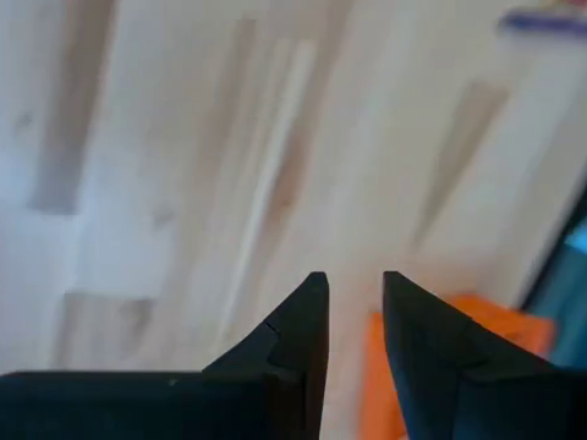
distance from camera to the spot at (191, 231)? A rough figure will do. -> Roughly 21 cm from the viewpoint.
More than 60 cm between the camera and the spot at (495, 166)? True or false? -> false
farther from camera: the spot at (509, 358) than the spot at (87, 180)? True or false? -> false
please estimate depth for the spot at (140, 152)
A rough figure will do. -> It's roughly 19 cm from the lens.
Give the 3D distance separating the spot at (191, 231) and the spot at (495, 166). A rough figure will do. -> 20 cm or so.
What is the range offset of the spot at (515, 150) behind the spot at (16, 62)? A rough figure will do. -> Depth difference is 8 cm.
